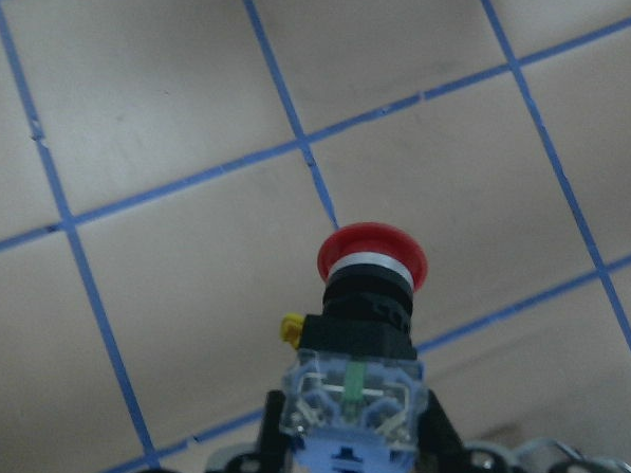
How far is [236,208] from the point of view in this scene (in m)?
0.488

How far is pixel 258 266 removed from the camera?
0.484m

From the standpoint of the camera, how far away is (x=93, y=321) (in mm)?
467

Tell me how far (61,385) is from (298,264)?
250 mm

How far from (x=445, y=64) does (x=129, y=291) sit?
39.7 centimetres

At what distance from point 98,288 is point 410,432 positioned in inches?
16.52

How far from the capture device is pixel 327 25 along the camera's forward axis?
0.517 meters

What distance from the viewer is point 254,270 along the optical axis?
483mm

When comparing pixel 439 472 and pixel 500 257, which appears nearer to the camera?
pixel 439 472

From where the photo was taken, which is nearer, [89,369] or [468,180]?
[89,369]

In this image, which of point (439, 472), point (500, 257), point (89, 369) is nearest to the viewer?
point (439, 472)

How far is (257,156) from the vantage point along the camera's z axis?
0.496 meters

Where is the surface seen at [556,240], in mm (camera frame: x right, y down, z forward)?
(249, 4, 508)

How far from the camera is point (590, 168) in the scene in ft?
1.703

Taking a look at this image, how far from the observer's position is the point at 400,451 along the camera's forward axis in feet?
0.397

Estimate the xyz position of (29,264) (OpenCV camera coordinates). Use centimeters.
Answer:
(-27.4, 2.6, 46.9)

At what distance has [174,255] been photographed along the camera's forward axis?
1.572 ft

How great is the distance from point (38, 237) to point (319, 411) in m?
0.442

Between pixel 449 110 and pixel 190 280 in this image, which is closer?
pixel 190 280

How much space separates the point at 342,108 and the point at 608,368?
0.379 meters

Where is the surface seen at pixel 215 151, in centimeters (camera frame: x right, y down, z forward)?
(-10.1, -8.5, 49.3)

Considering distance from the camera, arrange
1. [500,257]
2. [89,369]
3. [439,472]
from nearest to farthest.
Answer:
[439,472] → [89,369] → [500,257]

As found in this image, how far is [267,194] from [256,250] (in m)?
0.057
